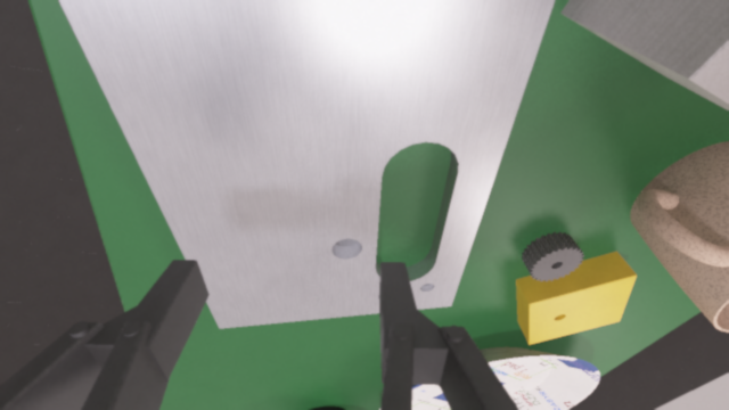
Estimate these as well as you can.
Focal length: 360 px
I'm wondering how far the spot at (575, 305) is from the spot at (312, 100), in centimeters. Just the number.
25

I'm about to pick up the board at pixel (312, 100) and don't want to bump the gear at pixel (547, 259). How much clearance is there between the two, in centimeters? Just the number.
5

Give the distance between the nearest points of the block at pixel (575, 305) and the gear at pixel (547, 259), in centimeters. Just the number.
1

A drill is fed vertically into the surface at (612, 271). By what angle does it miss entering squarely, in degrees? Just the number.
90

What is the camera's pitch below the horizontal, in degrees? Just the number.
47

